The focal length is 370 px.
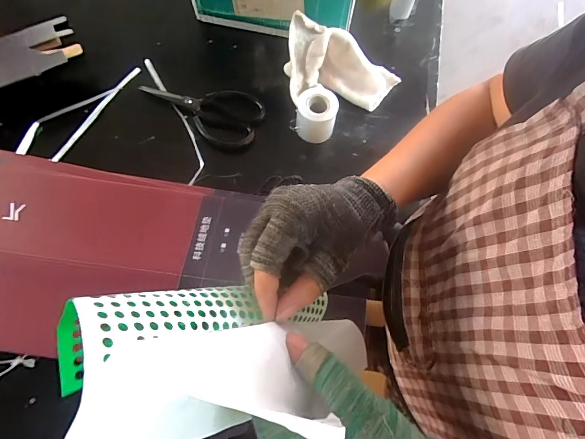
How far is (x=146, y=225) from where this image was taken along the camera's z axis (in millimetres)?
433

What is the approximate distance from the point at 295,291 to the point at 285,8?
0.579 meters

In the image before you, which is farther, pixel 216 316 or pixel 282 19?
pixel 282 19

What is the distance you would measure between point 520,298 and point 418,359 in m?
0.115

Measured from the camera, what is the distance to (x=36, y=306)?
398mm

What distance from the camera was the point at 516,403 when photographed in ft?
0.682

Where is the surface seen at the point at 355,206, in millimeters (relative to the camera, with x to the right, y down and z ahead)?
(46, -10, 265)

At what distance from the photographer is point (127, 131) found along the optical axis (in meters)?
0.610

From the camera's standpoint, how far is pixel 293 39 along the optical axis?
23.62 inches

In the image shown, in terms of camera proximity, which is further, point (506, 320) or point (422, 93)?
point (422, 93)

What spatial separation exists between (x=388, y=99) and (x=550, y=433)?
569 mm

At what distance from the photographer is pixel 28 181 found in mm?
449

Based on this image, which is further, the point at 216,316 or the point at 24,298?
the point at 24,298

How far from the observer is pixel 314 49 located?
60.2 cm

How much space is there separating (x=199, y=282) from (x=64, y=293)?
0.142m

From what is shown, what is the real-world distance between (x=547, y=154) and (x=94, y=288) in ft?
1.394

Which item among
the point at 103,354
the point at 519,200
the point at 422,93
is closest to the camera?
the point at 103,354

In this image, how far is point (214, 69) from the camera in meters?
0.737

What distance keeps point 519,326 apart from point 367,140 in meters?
0.448

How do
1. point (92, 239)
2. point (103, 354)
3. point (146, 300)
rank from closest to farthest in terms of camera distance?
point (103, 354), point (146, 300), point (92, 239)

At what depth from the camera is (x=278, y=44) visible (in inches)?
28.04

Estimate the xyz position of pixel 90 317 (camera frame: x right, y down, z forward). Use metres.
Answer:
(-0.096, 0.046, 0.180)

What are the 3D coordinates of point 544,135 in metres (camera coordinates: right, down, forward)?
(0.163, -0.055, 0.230)
